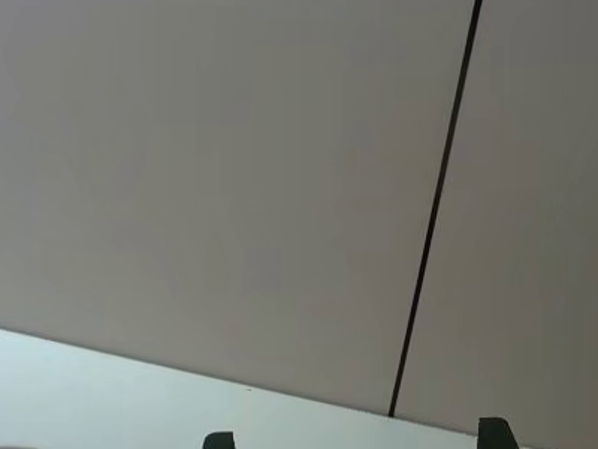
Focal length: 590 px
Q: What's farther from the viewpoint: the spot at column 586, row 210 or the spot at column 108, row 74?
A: The spot at column 108, row 74
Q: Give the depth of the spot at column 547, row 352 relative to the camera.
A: 43.8 cm
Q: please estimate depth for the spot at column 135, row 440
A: 46.3 cm
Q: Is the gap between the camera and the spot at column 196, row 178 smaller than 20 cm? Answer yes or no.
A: No
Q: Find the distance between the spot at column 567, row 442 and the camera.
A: 46.0 cm
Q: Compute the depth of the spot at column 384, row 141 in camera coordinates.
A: 41.8 cm
